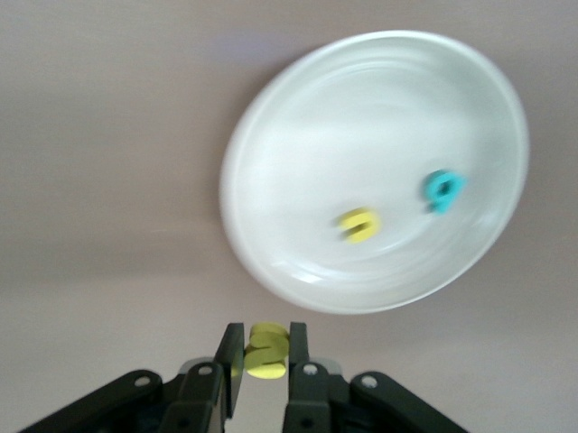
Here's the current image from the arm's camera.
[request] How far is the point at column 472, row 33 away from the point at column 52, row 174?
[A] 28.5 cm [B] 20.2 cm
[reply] [A]
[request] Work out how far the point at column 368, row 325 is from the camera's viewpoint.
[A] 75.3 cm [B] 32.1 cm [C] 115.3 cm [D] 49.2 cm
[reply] [B]
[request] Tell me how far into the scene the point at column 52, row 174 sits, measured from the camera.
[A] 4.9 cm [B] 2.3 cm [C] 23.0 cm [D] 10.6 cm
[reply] [C]
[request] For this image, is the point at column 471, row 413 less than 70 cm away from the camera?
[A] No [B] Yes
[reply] [B]
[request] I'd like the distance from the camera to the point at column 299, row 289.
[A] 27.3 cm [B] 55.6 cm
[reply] [A]
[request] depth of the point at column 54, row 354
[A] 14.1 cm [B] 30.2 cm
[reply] [B]
